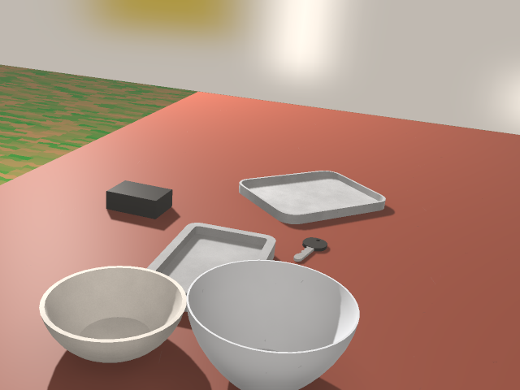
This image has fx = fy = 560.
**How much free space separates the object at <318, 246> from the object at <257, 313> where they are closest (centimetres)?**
about 12.0 cm

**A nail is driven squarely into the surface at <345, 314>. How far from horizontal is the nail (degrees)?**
about 17 degrees

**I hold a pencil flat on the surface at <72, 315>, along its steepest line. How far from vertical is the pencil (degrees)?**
about 41 degrees

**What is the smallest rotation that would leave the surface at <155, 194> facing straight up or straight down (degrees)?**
about 1 degree

